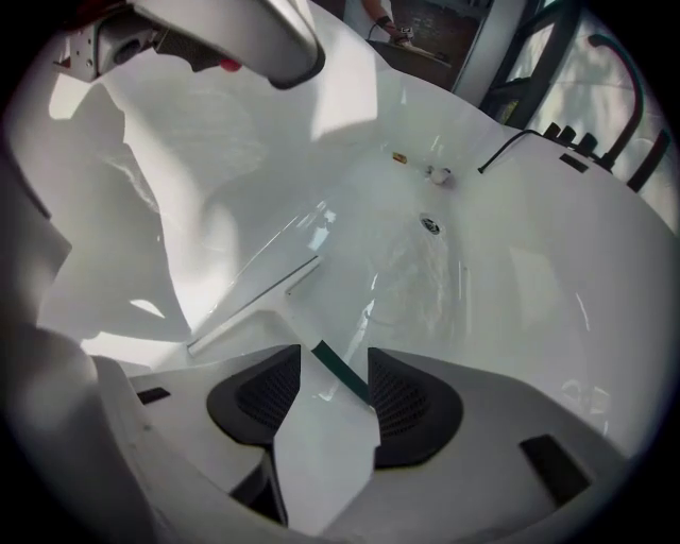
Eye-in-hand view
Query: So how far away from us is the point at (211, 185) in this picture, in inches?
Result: Its depth is about 6 inches.
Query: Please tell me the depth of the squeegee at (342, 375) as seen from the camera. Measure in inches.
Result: Depth: 8 inches.
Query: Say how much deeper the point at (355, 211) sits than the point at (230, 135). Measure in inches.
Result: Around 10 inches, I think.
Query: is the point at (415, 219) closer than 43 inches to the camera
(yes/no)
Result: Yes.
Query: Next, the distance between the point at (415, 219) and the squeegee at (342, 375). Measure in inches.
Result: They're about 18 inches apart.
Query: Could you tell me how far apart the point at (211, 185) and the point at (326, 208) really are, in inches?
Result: About 10 inches, straight-line.
